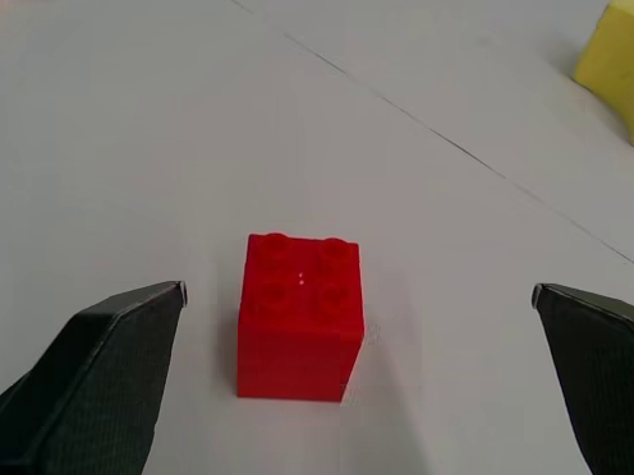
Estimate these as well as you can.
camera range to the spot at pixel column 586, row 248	0.222 metres.
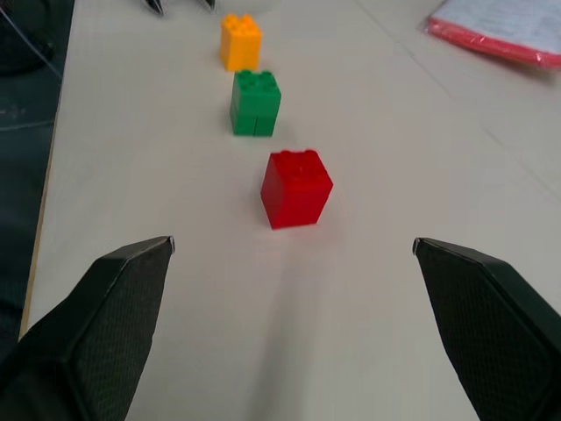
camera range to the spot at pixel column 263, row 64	0.345 metres.
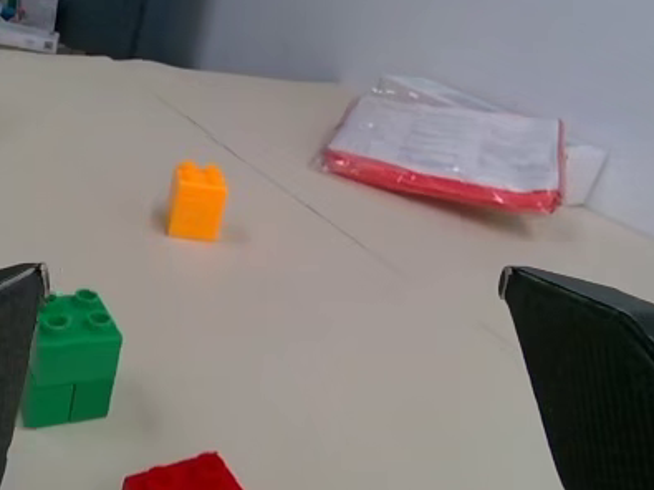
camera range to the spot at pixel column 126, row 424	0.243 metres.
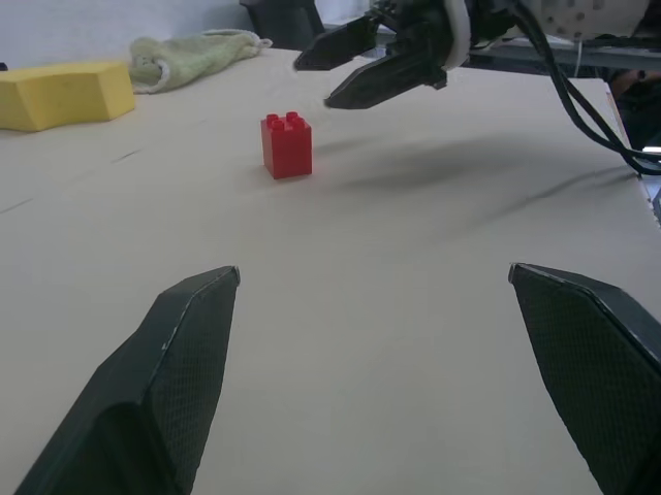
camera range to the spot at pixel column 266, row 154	0.315 metres.
